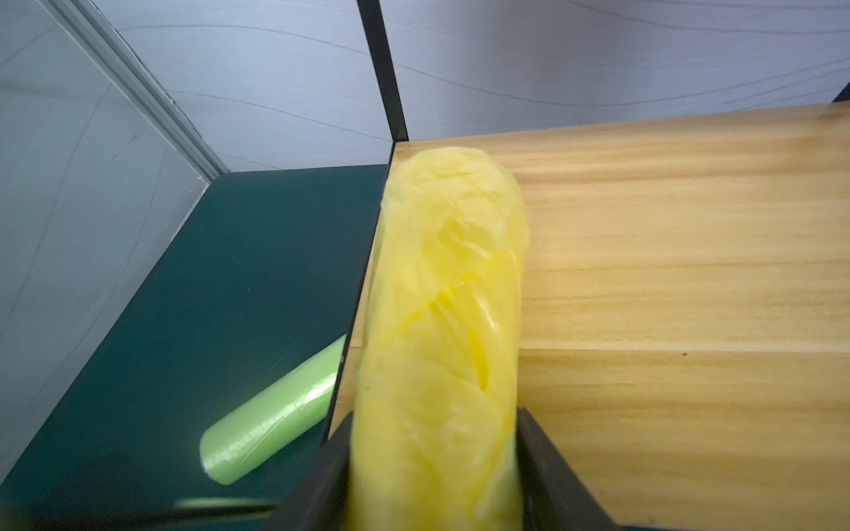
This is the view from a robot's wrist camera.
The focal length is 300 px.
[request] Suppose a cable pulls the outermost yellow roll at (435, 472) and the light green roll at (264, 425) toward the lens at the same speed. Does the light green roll at (264, 425) arrive first?
[reply] no
[request] Which direction, left or right in the image, do you nudge the outermost yellow roll at (435, 472) to move it farther from the light green roll at (264, 425)?
[reply] right
[request] Would denying that the outermost yellow roll at (435, 472) is to the left of the light green roll at (264, 425) be a mistake?
[reply] no
